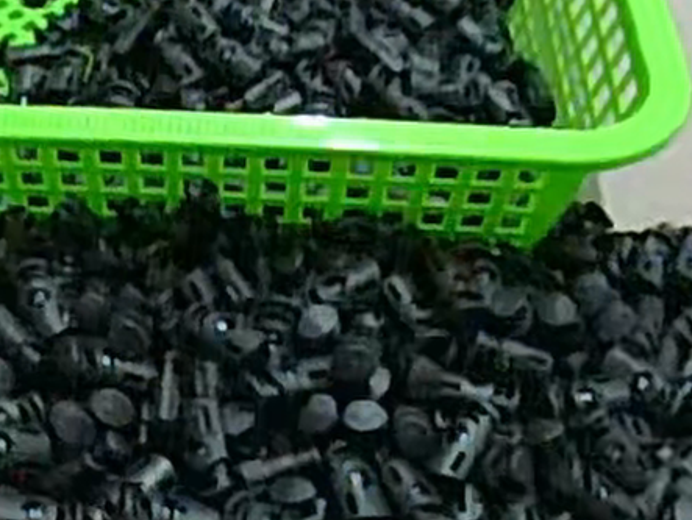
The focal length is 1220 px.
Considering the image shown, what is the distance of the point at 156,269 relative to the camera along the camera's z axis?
14.74 inches

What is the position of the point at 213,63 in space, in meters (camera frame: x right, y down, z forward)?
(-0.049, -0.072, 0.448)

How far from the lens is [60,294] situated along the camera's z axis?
36.3 cm

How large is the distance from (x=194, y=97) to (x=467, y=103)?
97mm

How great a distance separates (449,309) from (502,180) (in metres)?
0.049

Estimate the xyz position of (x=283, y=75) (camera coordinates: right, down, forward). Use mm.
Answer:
(-23, -66, 442)

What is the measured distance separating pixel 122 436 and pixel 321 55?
17.6 centimetres

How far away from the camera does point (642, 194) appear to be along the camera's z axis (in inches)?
18.53

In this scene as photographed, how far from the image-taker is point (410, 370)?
14.00 inches

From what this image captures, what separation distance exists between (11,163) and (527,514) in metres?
0.191

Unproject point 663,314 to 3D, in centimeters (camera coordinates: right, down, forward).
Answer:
(10.1, 1.8, 40.7)

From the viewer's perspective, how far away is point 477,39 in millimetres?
472

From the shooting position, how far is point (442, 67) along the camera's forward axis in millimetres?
463

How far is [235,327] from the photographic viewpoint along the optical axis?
1.155 ft

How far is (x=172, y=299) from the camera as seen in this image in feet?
1.193

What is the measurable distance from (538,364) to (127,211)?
0.452ft

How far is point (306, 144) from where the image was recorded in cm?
39.1
